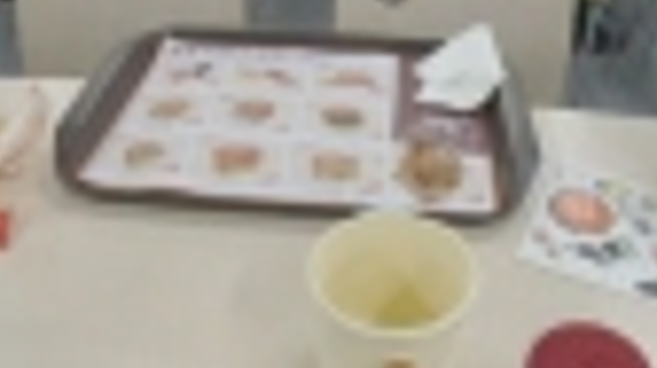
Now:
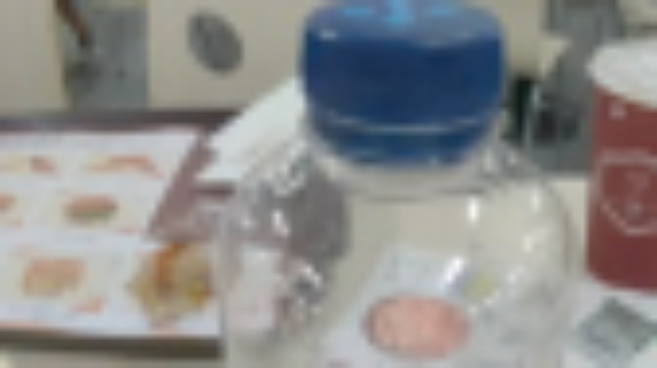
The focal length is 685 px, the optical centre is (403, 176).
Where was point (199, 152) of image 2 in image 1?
[408, 75]
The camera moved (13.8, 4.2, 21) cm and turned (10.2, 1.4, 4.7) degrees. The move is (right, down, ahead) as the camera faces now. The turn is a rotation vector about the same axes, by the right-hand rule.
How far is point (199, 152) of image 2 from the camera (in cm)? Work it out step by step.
In image 1: (408, 75)
Lens distortion: small
Corrected for the turn = (408, 75) rotated by (-10.2, -1.4, -4.7) degrees = (388, 198)
Disparity in x = 388 - 199 = 189 px
Pixels from centre = 388 - 403 = -15 px
Depth = (focal length · move right - pixels from centre · move ahead) / disparity = (685 · 13.8 - (-15) · 21) / 189 = (9453 - (-315)) / 189 = 9768 / 189 = 51.7 cm
